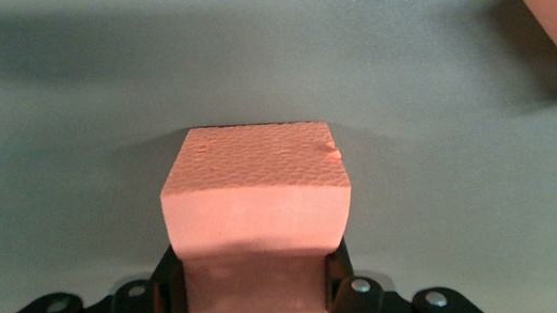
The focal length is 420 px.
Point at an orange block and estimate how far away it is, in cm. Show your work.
Location: (257, 196)
Opposite edges: (171, 242), (342, 232)
Size in the image = √((342 − 171)² + (242 − 232)²) = 171 px
Physical size ≈ 5.4 cm
Depth = focal length × physical size / size in the image = 420 × 5.4 / 171 = 13.3 cm
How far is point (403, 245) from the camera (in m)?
0.203
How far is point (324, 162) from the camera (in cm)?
14.0
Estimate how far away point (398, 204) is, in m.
0.196
